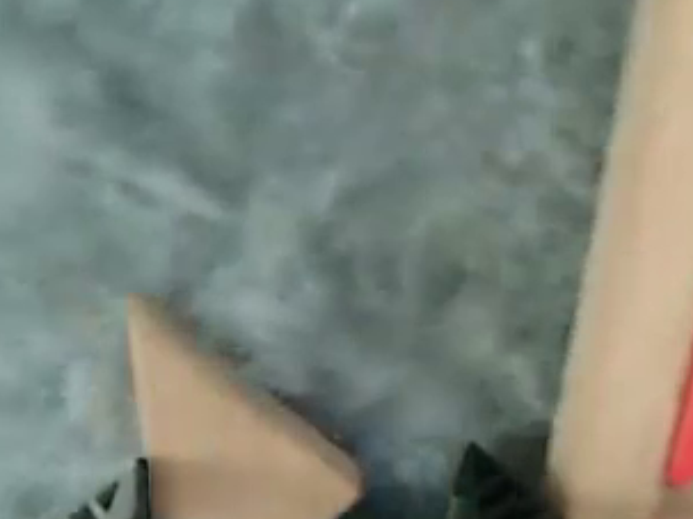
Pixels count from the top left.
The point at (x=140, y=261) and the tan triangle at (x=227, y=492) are 1 in apart.
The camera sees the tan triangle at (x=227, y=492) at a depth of 5 in.
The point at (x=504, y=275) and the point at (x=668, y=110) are 1 in apart.
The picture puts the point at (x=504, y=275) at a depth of 5 in.
